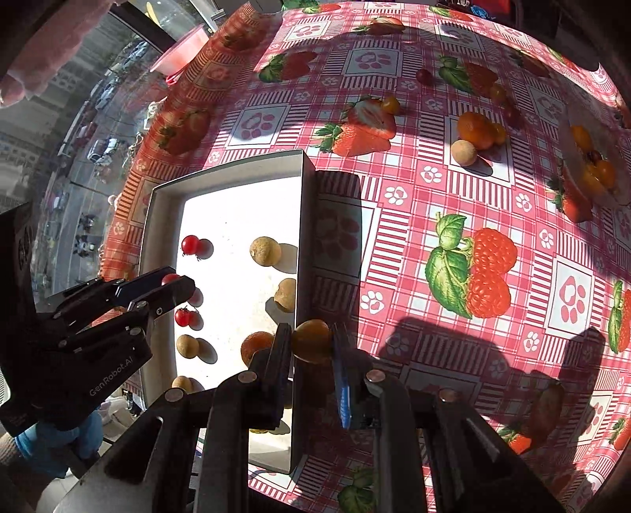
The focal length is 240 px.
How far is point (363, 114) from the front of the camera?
211 millimetres

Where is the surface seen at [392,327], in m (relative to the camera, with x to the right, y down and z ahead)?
(0.066, 0.046, 0.183)

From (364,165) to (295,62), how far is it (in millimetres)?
220

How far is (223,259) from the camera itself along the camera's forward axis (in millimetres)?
237

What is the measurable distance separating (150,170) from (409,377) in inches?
15.61

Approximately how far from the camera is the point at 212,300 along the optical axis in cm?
23.6

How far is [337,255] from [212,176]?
15.7 centimetres

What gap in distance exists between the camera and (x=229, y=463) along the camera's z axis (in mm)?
39

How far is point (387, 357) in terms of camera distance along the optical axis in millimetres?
181

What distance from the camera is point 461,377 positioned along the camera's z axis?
157 millimetres

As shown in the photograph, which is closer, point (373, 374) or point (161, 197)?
point (373, 374)

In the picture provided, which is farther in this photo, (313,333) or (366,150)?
(366,150)

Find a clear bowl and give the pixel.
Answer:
(592,158)

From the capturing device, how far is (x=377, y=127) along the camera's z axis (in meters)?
0.20

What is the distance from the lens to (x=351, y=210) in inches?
8.09

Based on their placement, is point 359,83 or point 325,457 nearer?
point 325,457

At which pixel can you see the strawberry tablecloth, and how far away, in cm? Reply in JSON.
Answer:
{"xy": [394, 221], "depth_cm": 19.2}

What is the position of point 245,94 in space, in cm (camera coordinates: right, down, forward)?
(-9.1, -24.9, 27.3)

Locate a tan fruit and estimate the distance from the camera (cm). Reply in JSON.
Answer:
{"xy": [463, 154], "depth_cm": 15.7}

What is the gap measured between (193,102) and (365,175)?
0.30 meters

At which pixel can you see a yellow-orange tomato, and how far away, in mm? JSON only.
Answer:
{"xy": [312, 341], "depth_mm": 107}
